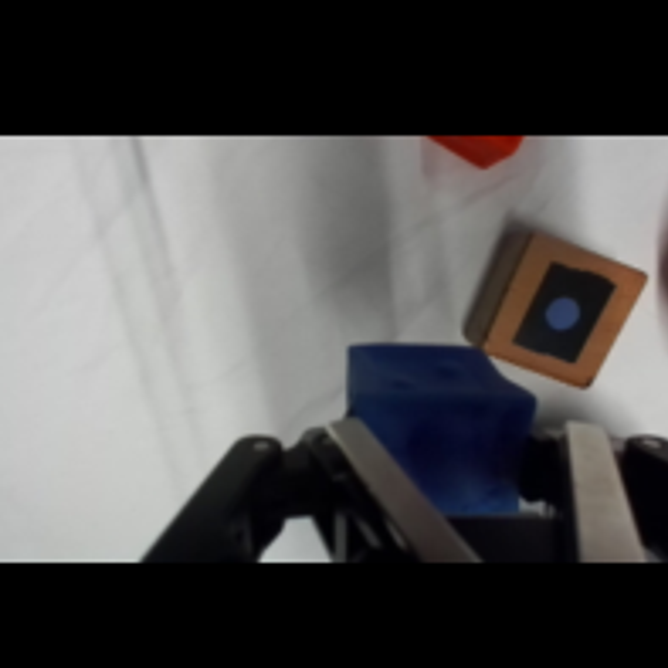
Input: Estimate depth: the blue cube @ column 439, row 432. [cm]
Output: From the lens, the blue cube @ column 439, row 432 is about 12.2 cm away.
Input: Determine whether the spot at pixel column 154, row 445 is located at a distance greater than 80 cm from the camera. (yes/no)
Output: No.
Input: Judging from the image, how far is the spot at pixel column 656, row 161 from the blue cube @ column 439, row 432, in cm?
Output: A string stretched from the spot at pixel column 656, row 161 to the blue cube @ column 439, row 432 would measure 30.4 cm.
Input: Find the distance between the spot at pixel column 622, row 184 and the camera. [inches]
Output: The depth of the spot at pixel column 622, row 184 is 11.7 in.
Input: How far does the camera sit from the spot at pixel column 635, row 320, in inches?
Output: Looking through the camera, the spot at pixel column 635, row 320 is about 12.4 in away.
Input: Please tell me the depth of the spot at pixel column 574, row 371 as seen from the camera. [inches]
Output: The spot at pixel column 574, row 371 lies at roughly 11.2 in from the camera.
